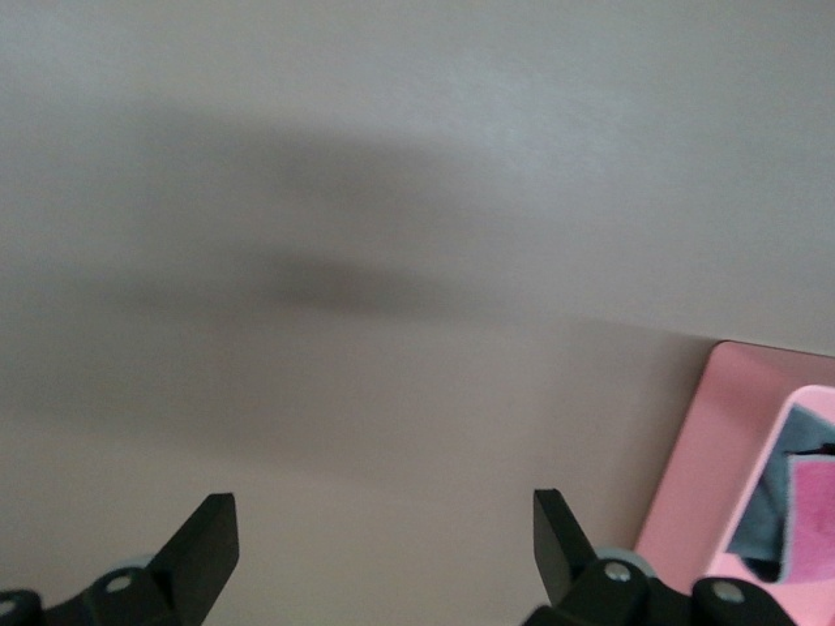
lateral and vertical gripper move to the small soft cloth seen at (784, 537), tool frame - right: 319 millimetres; down: 156 millimetres
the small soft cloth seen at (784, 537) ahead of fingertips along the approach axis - 236 millimetres
